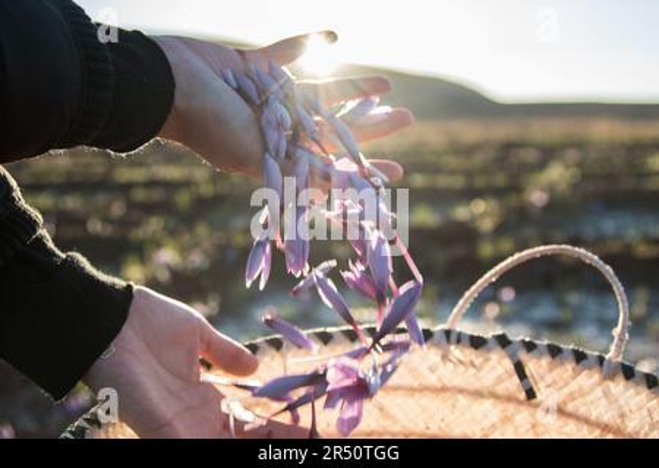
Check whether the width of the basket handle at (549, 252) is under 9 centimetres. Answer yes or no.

No.

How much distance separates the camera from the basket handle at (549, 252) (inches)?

49.2 inches.

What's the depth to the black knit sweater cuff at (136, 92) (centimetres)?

105.6 centimetres.

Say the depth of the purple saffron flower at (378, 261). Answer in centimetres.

91.7 centimetres.

